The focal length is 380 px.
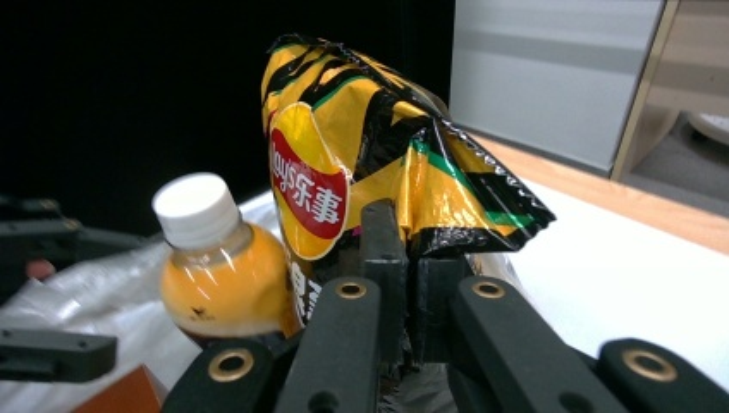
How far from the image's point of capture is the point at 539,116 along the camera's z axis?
138.8cm

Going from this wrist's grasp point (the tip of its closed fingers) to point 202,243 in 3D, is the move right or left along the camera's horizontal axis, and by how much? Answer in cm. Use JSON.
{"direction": "left", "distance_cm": 7.5}

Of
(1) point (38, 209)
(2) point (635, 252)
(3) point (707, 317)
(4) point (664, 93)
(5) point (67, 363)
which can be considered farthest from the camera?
(4) point (664, 93)

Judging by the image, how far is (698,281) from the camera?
0.285 metres

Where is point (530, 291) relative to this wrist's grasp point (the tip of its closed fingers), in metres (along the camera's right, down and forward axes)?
(0.123, 0.061, 0.182)

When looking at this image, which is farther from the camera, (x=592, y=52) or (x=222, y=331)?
(x=592, y=52)

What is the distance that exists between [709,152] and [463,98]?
946mm

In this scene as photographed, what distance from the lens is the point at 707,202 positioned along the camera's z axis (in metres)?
1.204

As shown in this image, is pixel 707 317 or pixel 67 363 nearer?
pixel 67 363

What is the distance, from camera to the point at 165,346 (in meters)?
0.269

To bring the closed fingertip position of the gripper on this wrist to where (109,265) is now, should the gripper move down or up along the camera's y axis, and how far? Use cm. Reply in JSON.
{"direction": "down", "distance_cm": 2.6}

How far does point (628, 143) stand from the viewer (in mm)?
1231

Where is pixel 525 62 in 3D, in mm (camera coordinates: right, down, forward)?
(571, -508, 1316)

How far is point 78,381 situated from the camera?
155 millimetres

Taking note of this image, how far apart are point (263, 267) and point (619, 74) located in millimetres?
1356

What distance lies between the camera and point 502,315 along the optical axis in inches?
2.56

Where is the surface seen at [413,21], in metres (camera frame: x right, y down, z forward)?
(0.178, -0.661, 1.332)

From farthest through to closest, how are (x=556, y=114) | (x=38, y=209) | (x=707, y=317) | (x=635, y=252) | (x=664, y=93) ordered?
1. (x=556, y=114)
2. (x=664, y=93)
3. (x=635, y=252)
4. (x=707, y=317)
5. (x=38, y=209)

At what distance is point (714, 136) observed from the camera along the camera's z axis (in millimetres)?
1382

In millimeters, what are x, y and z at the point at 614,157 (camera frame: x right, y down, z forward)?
(866, -169, 1281)

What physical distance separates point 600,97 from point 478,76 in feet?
1.426

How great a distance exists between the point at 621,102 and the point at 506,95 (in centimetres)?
38.3

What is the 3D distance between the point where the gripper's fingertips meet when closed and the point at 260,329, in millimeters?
94

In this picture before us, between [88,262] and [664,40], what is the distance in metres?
1.393

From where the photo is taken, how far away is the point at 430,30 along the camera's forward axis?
1.319m

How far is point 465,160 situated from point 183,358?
265mm
